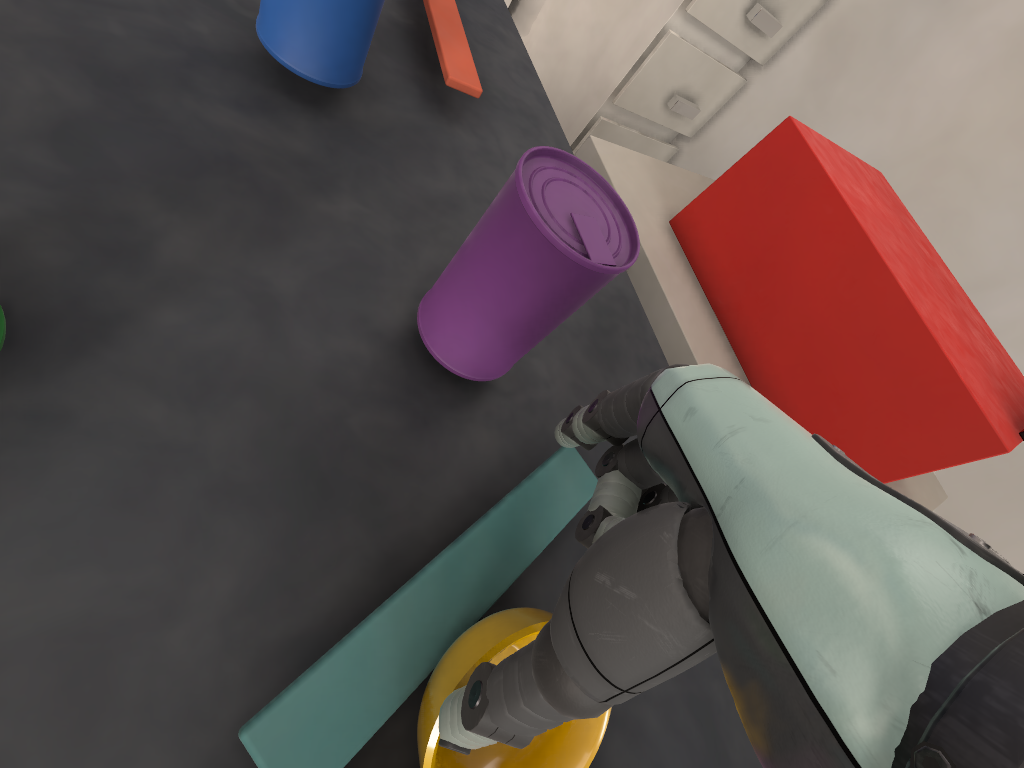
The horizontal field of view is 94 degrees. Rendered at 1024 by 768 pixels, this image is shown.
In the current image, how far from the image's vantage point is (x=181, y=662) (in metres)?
0.160

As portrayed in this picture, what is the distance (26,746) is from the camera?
0.445ft

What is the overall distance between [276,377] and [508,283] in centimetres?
11.5

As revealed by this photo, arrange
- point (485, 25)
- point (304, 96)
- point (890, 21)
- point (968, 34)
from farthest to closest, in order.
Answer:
1. point (890, 21)
2. point (968, 34)
3. point (485, 25)
4. point (304, 96)

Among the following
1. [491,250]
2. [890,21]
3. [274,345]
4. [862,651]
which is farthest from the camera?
[890,21]

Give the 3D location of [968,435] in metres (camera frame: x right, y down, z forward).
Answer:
(0.467, 0.053, 0.489)

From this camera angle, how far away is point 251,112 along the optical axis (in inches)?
10.86

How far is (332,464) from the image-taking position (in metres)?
0.215

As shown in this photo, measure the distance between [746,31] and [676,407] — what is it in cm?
197.3

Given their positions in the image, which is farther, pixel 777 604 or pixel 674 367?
pixel 674 367

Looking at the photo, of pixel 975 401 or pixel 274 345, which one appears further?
pixel 975 401

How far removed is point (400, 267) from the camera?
0.937 feet

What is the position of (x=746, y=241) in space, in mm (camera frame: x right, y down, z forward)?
(321, -195, 655)

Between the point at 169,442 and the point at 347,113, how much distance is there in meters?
0.244

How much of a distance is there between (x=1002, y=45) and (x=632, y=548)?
1921mm

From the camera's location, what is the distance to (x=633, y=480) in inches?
6.80

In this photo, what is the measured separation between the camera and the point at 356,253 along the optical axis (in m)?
0.272

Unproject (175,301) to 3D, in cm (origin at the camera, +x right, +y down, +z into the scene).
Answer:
(-14.7, -3.6, 20.9)

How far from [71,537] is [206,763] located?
86mm

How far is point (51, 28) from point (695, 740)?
0.484 metres

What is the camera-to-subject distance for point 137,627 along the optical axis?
15.8 centimetres

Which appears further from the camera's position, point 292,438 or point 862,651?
point 292,438

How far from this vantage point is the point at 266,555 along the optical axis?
0.186m
